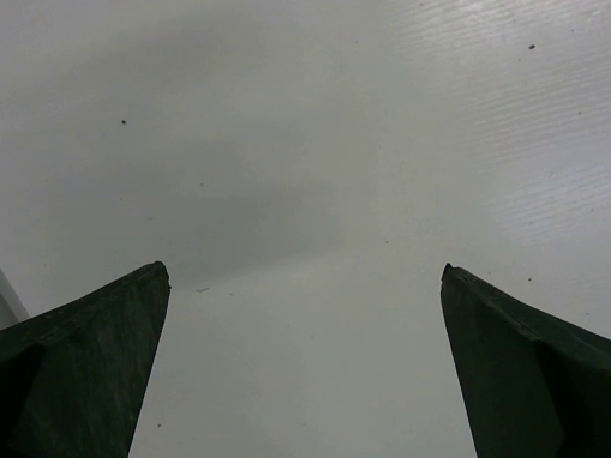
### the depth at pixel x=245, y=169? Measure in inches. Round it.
Its depth is about 12 in.

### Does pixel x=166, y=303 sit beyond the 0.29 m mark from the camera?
no

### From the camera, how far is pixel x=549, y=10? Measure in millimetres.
Looks like 252 mm.

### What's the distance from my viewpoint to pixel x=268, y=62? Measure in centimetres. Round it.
28 cm.

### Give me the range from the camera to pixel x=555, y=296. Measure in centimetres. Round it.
Approximately 32 cm.

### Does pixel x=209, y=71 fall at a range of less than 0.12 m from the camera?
no

